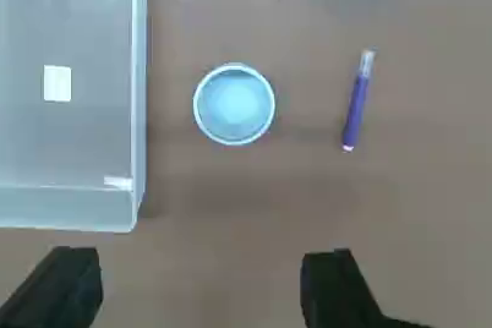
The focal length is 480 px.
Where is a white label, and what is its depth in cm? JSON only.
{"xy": [55, 74], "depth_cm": 61.6}
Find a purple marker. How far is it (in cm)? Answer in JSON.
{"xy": [366, 66], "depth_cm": 61.2}
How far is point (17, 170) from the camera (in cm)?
63.9
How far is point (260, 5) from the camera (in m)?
0.605
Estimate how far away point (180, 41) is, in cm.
61.2
